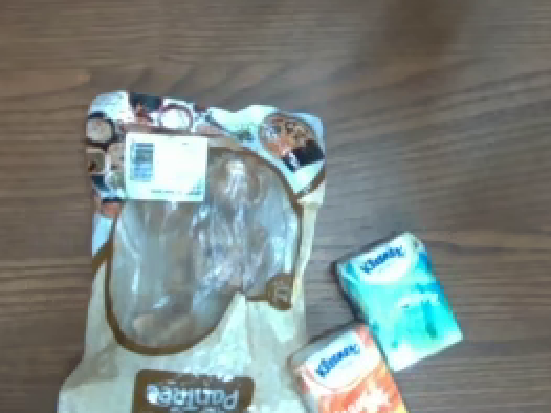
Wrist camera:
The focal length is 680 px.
If a vertical line is drawn on the image halfway between the white barcode sticker at (x=164, y=156) and the teal tissue pack at (x=388, y=279), is the white barcode sticker at (x=164, y=156) to its left or right?
A) right
B) left
B
From the camera's view, the teal tissue pack at (x=388, y=279) is on which side of the white barcode sticker at (x=164, y=156): left or right?
A) left
B) right
B
